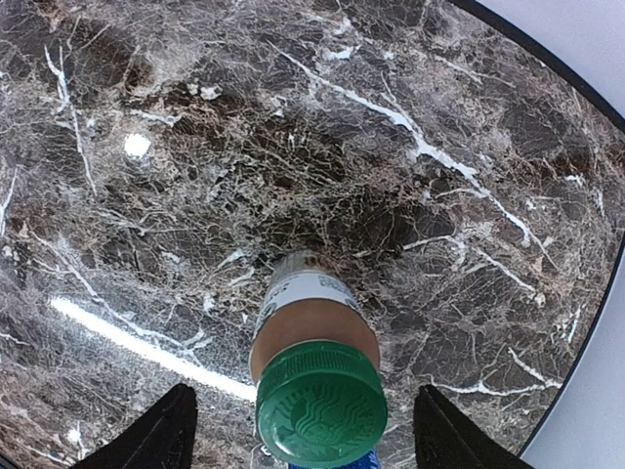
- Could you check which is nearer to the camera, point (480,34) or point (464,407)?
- point (480,34)
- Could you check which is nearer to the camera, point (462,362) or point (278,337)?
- point (278,337)
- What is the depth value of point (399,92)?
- 0.240 m
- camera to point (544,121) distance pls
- 0.245 m
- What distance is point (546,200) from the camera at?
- 0.253 m
